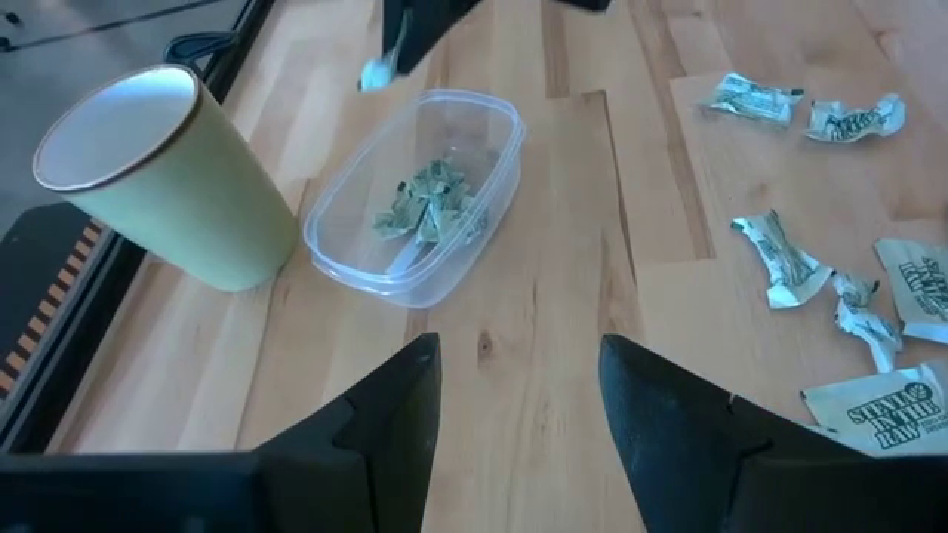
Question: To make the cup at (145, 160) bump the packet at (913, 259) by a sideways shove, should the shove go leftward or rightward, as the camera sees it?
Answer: rightward

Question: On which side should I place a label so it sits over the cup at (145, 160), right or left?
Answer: left

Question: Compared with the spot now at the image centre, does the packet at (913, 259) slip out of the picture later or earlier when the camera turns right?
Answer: later

